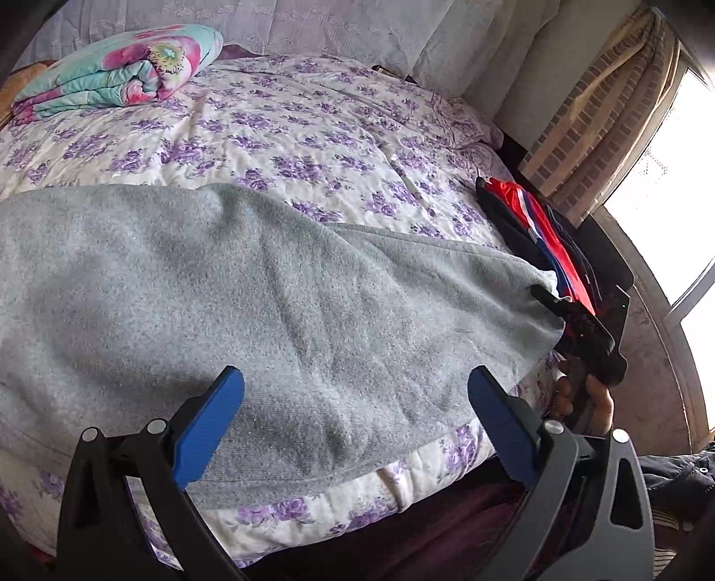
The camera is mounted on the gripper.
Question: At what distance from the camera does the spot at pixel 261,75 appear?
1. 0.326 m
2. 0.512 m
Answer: 2

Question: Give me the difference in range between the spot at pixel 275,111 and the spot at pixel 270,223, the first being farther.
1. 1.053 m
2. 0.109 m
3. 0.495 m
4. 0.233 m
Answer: 4

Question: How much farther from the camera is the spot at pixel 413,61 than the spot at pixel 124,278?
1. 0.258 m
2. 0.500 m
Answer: 2

